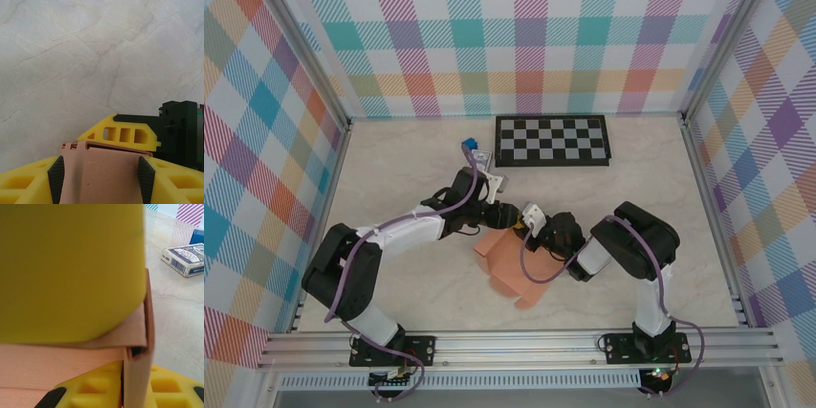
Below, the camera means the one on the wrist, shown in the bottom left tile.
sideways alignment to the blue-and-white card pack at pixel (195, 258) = 4 inches right.
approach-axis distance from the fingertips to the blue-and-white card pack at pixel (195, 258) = 8 inches.
